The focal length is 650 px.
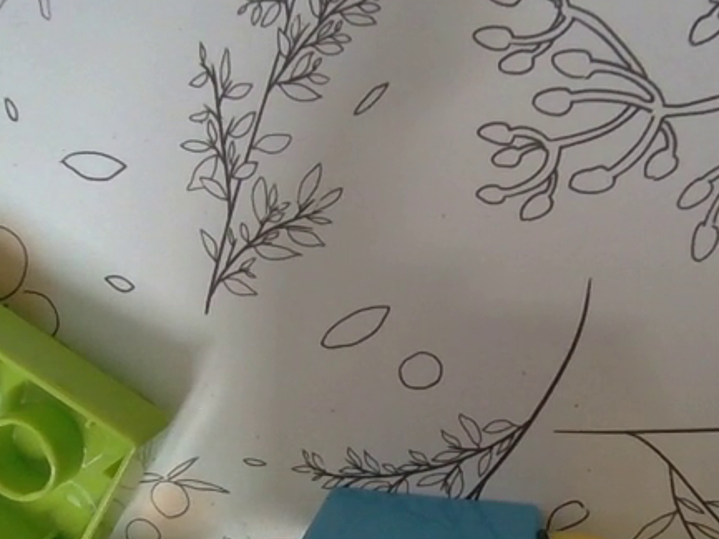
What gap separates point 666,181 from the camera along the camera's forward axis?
0.080 m

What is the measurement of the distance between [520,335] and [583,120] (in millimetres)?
29

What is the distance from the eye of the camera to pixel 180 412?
10.2cm

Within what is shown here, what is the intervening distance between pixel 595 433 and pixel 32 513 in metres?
0.088

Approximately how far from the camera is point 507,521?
87mm

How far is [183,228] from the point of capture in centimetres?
9.7

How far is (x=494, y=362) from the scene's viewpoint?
89 mm

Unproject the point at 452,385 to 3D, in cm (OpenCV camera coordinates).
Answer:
(1.3, 1.7, 9.1)

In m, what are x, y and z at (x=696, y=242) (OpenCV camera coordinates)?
(0.043, -0.004, 0.081)

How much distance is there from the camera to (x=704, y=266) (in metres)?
0.081

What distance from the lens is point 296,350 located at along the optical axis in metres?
0.096

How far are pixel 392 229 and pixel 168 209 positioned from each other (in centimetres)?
3.3

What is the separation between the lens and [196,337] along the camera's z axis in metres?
0.100

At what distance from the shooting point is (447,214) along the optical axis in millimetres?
88

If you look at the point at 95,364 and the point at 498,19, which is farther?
the point at 95,364

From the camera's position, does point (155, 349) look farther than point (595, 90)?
Yes

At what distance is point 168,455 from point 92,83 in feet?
0.187

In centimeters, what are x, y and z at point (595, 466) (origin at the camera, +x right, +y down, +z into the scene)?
(3.3, 2.8, 8.8)

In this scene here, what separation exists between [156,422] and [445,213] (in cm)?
5.2

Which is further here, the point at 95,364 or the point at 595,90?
the point at 95,364
